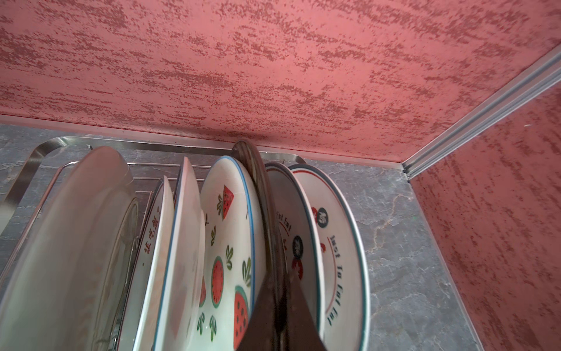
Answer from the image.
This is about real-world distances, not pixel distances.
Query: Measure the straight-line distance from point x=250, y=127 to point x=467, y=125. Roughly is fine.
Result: Approx. 18 inches.
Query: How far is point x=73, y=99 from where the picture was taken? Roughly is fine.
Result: Approx. 12 inches.
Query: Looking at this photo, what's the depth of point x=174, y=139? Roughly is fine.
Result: Approx. 15 inches.
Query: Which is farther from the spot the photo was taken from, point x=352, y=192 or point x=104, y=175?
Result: Point x=352, y=192.
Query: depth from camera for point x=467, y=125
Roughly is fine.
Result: Approx. 16 inches.
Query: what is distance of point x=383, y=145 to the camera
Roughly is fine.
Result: Approx. 19 inches.
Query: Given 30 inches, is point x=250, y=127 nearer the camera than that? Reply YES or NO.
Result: YES.
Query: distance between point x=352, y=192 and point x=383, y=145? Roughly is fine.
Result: Approx. 6 inches.
